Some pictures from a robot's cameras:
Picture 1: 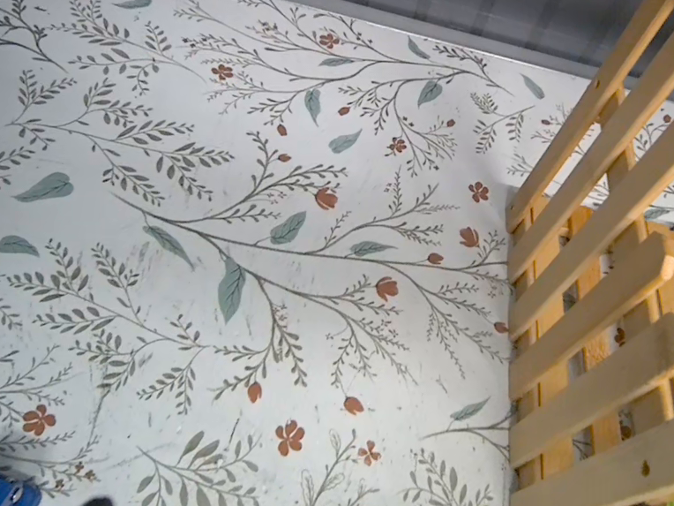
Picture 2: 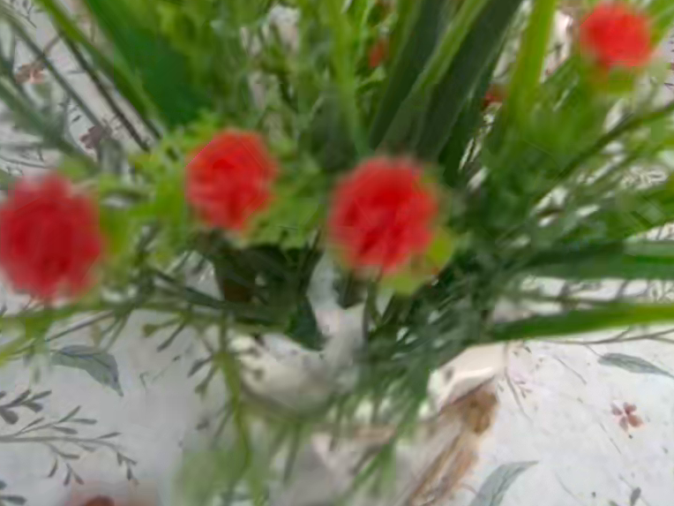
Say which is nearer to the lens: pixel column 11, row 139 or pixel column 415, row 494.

pixel column 415, row 494

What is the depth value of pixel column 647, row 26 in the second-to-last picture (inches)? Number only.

10.3

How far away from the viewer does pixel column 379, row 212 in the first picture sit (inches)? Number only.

16.5

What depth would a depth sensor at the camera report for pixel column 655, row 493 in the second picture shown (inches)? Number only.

7.8

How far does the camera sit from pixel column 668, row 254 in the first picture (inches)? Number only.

8.8

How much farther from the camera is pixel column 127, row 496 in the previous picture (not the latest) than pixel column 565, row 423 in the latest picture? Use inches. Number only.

4.6

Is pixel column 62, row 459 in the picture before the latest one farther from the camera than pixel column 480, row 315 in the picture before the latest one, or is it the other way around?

pixel column 480, row 315 in the picture before the latest one

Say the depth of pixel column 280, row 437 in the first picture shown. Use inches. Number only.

13.6

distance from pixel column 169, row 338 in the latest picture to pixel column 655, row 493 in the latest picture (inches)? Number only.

6.8

